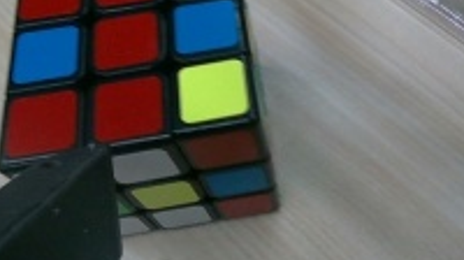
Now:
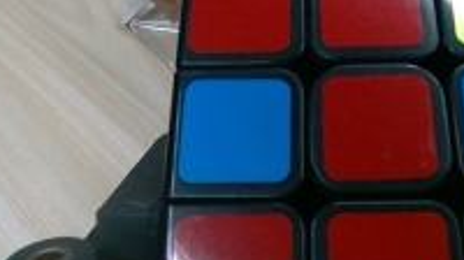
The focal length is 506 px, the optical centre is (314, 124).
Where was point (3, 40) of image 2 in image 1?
out of view
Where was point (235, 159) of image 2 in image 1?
moved
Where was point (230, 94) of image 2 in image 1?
moved
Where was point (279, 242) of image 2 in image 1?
on the gripper
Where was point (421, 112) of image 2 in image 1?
moved
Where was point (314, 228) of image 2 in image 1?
on the gripper
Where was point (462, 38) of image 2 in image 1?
moved
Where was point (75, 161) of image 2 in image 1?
out of view
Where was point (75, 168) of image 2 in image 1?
out of view
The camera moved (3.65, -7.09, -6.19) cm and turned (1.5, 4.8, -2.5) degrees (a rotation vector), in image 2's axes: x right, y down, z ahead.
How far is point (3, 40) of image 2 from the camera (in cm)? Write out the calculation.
Same point in image 1: out of view, so can't triangulate
Estimated depth ≈ 29.0 cm
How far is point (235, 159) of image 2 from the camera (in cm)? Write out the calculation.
Same point in image 1: it moved, so can't triangulate
Estimated depth ≈ 6.1 cm
